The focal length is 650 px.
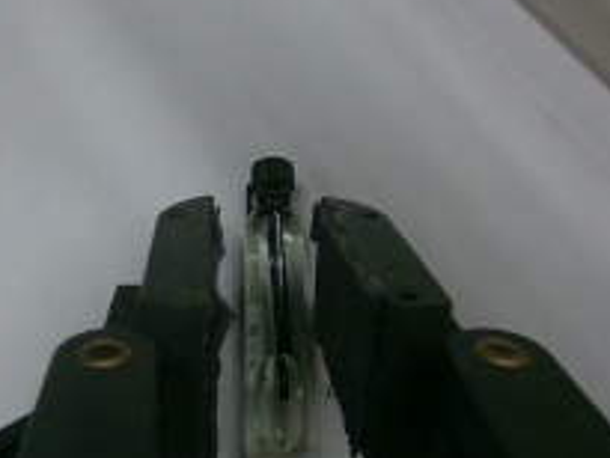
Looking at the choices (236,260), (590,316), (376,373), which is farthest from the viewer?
(590,316)

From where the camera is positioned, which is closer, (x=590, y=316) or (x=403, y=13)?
(x=590, y=316)

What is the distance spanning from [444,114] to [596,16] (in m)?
0.048

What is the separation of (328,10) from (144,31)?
42 millimetres

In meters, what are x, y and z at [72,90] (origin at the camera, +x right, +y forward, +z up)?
(-0.049, 0.131, 0.029)

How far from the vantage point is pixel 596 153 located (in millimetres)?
142

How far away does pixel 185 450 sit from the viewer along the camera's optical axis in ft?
0.229

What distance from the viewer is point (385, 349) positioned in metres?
0.073

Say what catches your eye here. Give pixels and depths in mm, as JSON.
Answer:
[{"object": "black cap", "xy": [272, 173], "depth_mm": 99}]

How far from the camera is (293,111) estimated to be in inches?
5.37

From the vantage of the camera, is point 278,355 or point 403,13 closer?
point 278,355

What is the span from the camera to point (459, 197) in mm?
133

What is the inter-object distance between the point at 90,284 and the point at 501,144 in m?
0.087

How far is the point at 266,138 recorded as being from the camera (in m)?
0.133

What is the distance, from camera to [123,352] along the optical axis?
2.58 inches

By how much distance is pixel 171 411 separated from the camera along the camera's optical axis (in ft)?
0.227

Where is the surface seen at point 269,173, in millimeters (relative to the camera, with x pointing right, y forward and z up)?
(-6, 99, 8)

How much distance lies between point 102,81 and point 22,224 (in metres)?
0.036
